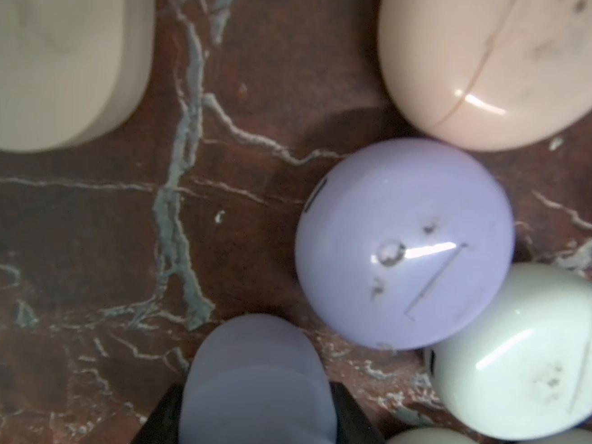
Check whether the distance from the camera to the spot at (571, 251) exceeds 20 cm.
no

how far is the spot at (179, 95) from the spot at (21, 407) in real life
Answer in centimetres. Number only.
10.9

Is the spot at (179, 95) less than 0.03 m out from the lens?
no

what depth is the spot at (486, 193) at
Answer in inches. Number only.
2.8

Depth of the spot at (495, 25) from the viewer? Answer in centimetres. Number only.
5.7

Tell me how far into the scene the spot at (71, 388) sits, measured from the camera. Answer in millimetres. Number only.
90

